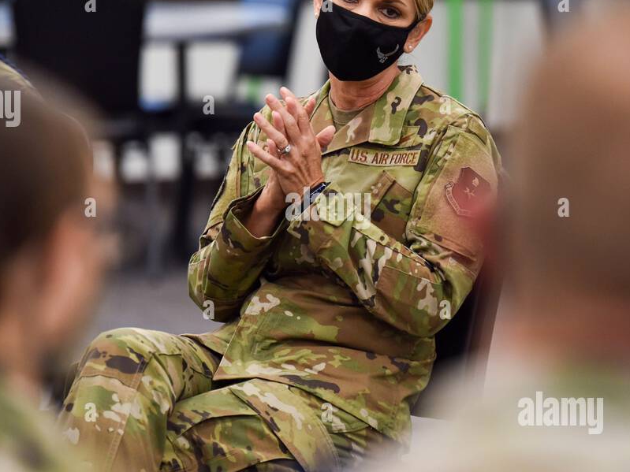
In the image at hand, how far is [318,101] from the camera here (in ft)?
12.5

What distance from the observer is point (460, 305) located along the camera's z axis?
3436 millimetres

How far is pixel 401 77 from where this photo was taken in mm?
3780

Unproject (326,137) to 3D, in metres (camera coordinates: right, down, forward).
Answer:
(0.02, -0.13, 3.47)

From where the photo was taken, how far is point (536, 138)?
147 cm

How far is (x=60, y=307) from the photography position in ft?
5.68

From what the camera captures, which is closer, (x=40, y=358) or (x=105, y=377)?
(x=40, y=358)

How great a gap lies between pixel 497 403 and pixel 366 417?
6.63 feet

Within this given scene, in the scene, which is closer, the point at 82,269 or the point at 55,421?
the point at 82,269

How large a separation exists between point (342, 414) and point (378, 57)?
0.57 metres

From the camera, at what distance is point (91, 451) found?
3.20 meters

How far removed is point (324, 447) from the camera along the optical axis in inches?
131

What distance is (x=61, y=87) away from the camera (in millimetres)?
8568

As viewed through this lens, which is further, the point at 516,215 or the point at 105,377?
the point at 105,377

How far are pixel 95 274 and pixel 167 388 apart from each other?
5.28 feet

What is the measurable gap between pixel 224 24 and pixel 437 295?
6.16 metres

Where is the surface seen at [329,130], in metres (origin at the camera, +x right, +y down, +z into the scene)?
(0.02, -0.14, 3.46)

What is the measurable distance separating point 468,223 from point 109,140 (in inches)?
229

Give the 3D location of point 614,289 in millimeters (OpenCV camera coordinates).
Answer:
(164, 29, 1437)

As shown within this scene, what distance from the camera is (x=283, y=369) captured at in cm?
348

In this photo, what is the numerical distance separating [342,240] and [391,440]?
0.95 ft

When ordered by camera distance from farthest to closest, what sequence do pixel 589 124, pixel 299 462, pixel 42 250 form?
pixel 299 462 → pixel 42 250 → pixel 589 124

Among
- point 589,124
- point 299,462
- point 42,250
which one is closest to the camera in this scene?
point 589,124
